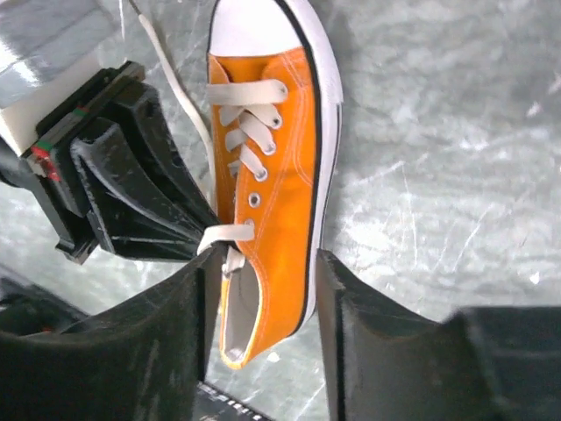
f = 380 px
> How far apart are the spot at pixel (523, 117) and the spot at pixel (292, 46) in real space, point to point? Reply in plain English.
I get 13.0 cm.
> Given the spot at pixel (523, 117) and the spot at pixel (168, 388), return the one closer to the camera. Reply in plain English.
the spot at pixel (168, 388)
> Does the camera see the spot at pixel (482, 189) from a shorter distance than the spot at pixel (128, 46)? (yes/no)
yes
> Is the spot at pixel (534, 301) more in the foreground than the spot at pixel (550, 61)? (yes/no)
no
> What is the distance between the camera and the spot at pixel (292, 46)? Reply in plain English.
About 21.2 cm.
